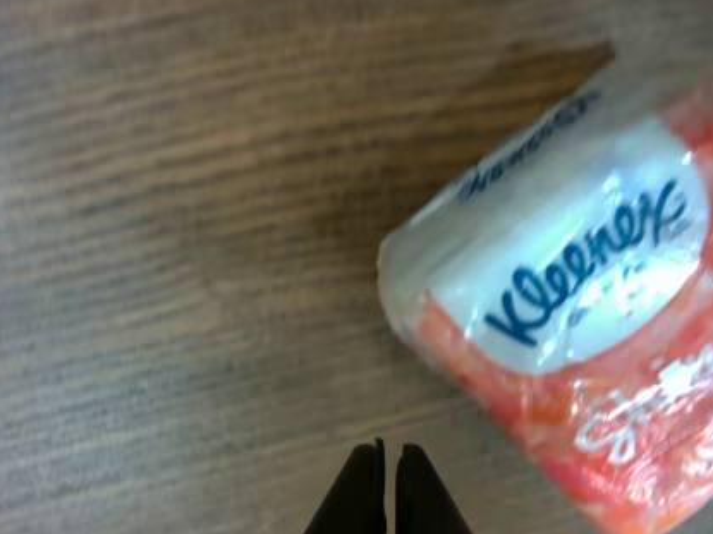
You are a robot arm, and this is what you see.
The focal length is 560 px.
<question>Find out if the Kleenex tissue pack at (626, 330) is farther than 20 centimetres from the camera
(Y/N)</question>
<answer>N.</answer>
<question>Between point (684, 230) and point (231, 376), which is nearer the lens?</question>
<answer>point (684, 230)</answer>
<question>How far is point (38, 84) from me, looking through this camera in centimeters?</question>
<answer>8.2</answer>
